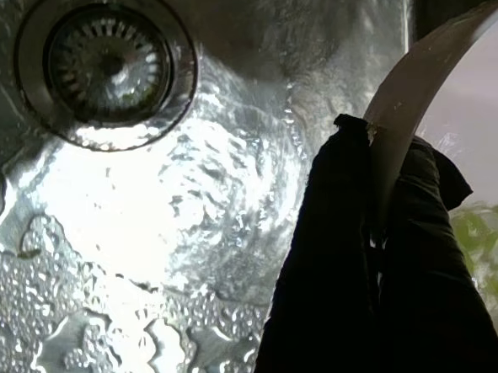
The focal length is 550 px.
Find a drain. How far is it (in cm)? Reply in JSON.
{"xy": [104, 46], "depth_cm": 37.0}
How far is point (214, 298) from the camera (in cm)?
44.1
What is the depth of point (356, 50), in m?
0.438
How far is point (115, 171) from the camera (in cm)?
39.0
